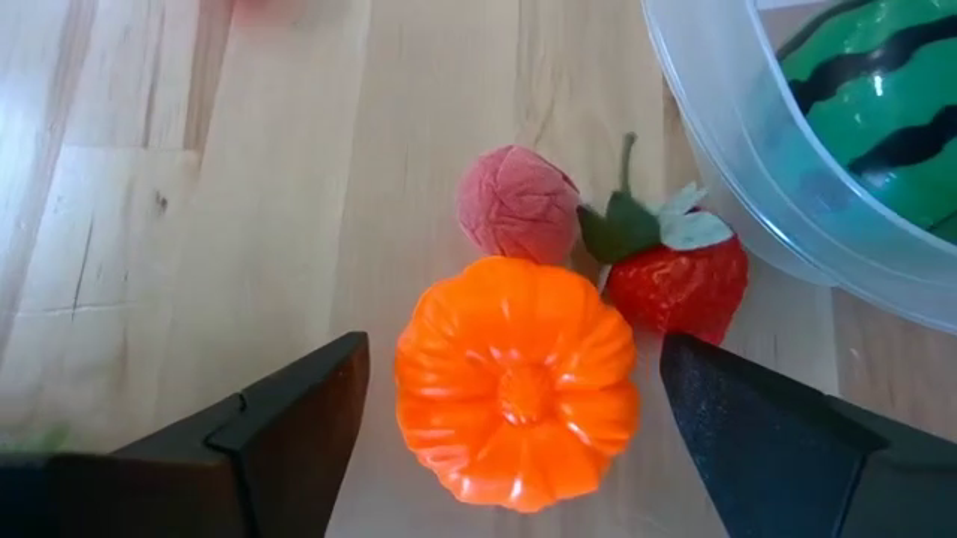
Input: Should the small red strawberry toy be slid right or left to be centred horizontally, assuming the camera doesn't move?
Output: left
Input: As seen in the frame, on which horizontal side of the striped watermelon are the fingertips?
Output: left
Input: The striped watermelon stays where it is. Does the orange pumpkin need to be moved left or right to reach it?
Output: right
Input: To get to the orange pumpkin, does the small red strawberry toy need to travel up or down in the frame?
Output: down
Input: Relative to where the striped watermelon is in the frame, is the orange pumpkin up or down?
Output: down
